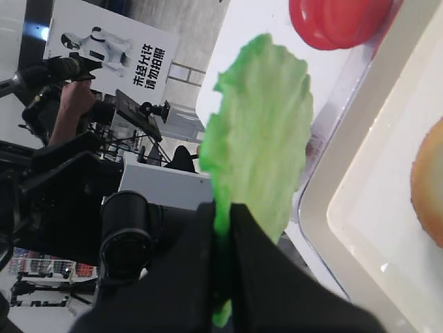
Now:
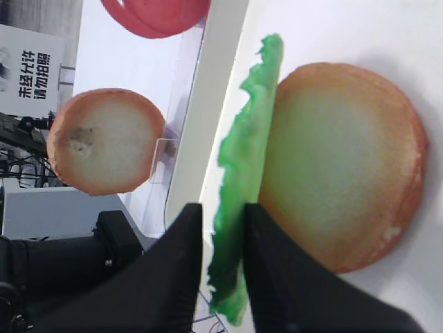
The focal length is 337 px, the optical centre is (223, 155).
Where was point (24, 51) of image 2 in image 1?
[144, 45]
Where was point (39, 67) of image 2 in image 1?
[154, 60]
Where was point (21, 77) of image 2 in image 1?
[138, 67]
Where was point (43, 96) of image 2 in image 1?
[153, 87]
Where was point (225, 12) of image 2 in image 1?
[401, 35]
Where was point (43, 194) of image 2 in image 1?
[154, 171]
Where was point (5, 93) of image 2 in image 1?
[123, 79]
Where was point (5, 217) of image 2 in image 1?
[121, 184]
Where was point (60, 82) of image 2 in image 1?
[168, 76]
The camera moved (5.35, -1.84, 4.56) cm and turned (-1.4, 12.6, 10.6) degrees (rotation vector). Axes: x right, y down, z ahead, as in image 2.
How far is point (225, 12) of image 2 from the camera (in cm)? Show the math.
Match in image 1: (401, 35)
Lens distortion: small
Without the rotation = (401, 35) rotated by (1.4, -12.6, -10.6) degrees = (293, 13)
Disparity in x = 293 - 225 = 68 px
Pixels from centre = 293 - 223 = 70 px
Depth = (focal length * move right - pixels from centre * move ahead) / disparity = (337 * 5.35 - 70 * 4.56) / 68 = (1802.95 - 319.2) / 68 = 1483.75 / 68 = 21.8 cm
